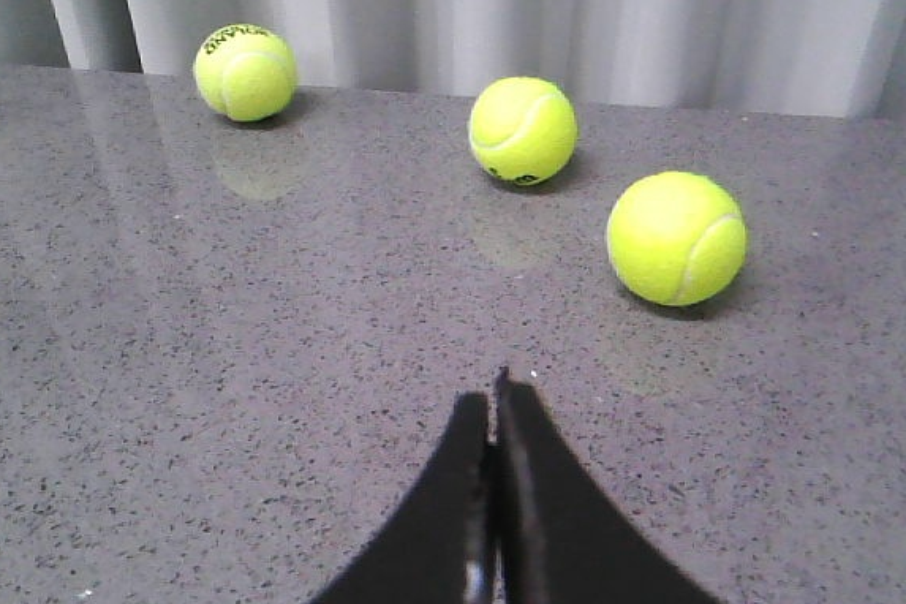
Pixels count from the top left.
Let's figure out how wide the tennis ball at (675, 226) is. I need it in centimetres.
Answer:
6.4cm
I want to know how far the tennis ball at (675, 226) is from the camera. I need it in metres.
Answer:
0.361m
